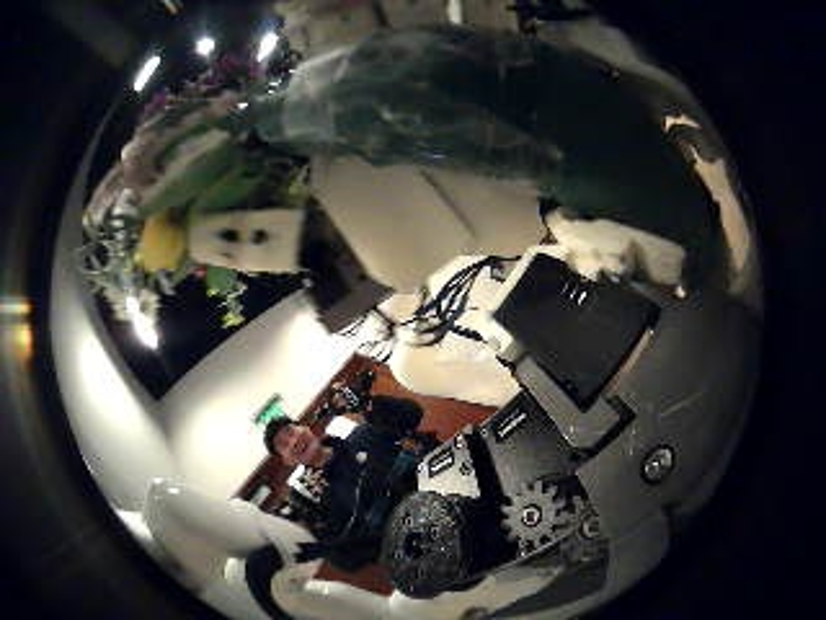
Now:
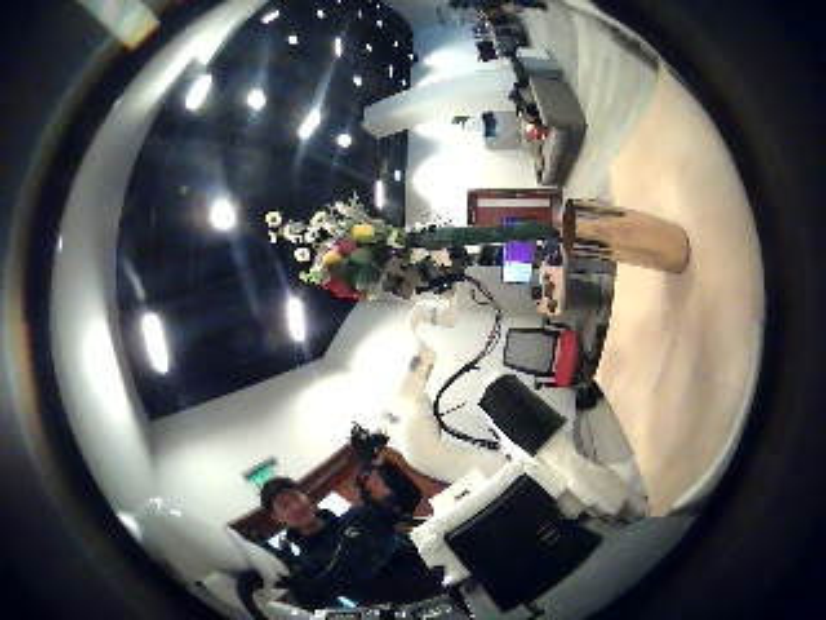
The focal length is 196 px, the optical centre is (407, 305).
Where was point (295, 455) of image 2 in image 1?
[296, 388]
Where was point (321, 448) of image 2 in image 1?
[319, 374]
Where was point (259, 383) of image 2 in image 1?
[248, 324]
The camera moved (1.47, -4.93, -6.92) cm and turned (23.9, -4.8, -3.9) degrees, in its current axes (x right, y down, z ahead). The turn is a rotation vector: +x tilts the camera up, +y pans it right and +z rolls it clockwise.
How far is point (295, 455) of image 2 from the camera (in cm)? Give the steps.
In image 1: (296, 388)
Lens distortion: too large to triangulate
Estimated depth ≈ 124.1 cm
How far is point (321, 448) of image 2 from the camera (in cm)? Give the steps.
In image 1: (319, 374)
Lens distortion: too large to triangulate
Estimated depth ≈ 139.3 cm
